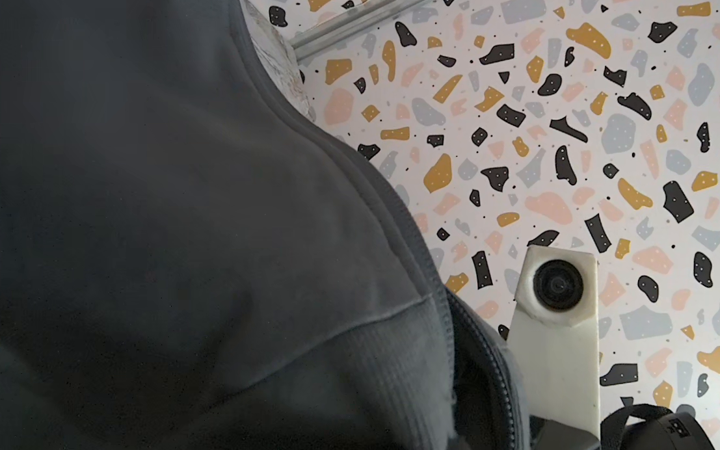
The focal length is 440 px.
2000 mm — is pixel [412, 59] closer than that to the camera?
yes
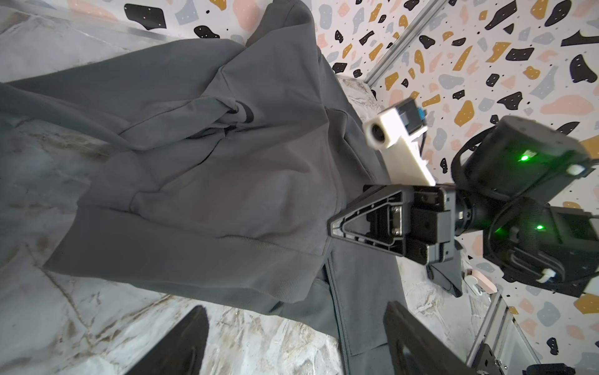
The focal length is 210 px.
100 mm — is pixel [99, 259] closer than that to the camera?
no
